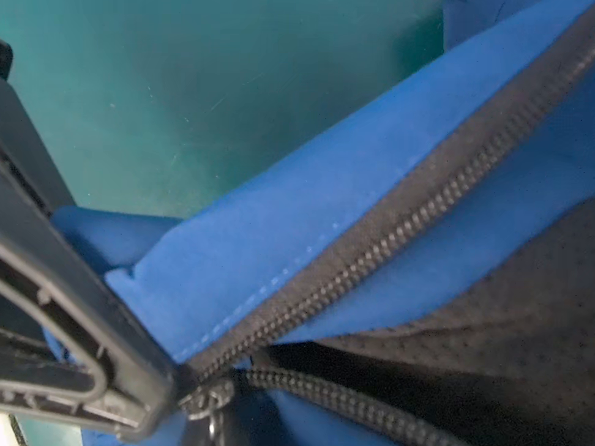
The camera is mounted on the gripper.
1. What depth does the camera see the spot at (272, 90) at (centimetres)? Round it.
29
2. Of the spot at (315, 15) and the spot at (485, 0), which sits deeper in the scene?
spot at (315, 15)
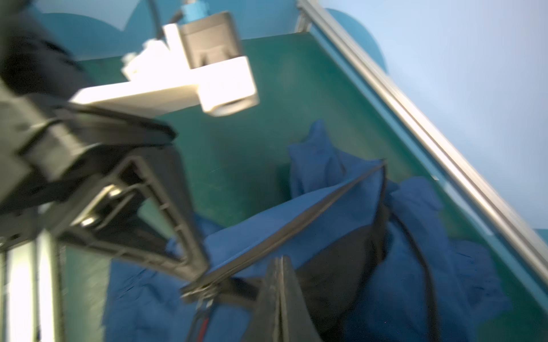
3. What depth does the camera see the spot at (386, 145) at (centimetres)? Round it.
49
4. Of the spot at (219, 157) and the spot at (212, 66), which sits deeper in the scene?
spot at (219, 157)
